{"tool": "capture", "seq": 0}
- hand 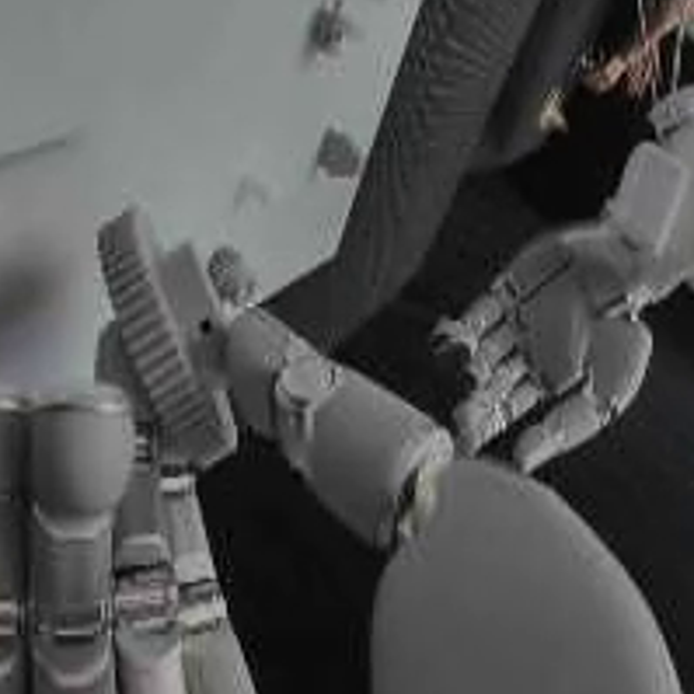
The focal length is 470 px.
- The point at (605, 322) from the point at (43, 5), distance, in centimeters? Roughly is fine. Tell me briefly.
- They're about 28 cm apart.
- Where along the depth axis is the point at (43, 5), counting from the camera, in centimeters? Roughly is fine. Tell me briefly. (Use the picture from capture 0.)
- It's roughly 9 cm from the lens.
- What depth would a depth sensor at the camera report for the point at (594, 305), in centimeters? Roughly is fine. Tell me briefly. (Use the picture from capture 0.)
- 26 cm or so.
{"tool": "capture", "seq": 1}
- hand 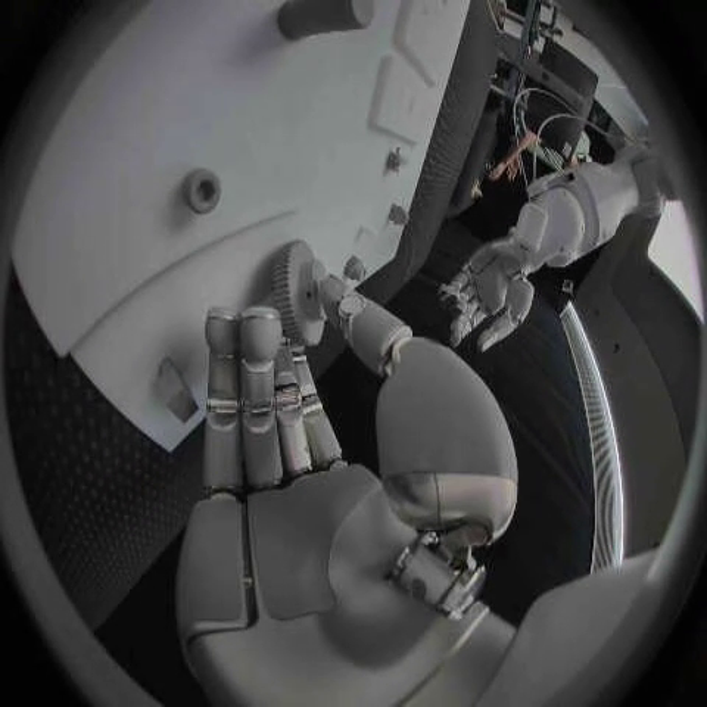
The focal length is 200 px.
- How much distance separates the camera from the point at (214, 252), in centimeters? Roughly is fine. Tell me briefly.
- It's about 9 cm away.
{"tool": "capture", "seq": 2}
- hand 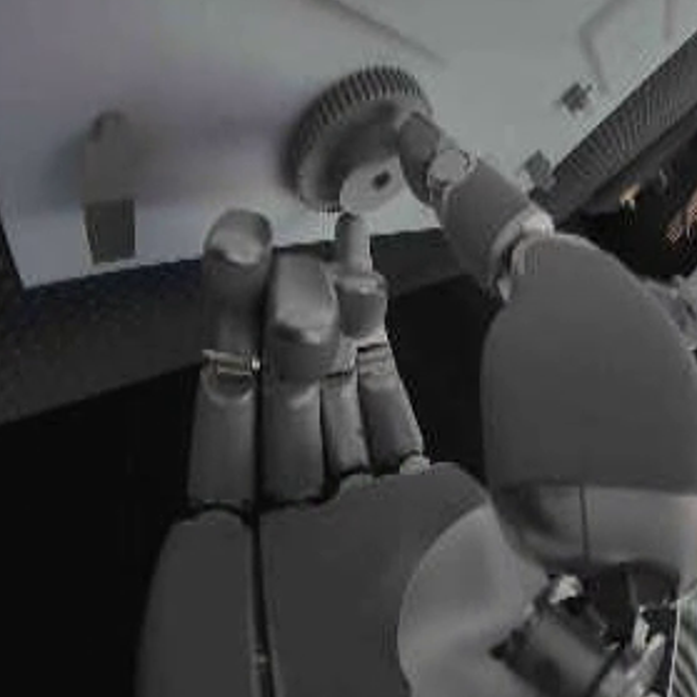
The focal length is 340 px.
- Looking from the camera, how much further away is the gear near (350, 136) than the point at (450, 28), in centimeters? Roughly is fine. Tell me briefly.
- 3 cm.
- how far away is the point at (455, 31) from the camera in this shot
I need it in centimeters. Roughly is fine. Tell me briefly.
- About 9 cm.
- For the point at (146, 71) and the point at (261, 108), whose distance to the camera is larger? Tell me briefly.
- The point at (261, 108) is deeper.
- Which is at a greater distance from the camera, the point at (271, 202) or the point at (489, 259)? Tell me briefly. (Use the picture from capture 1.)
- The point at (489, 259) is further.
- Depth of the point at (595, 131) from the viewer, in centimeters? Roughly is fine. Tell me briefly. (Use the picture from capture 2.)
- Estimated at 25 cm.
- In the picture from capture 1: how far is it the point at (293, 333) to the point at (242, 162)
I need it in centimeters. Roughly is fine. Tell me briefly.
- About 8 cm.
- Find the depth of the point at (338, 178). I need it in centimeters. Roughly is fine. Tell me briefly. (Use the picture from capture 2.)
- Close to 13 cm.
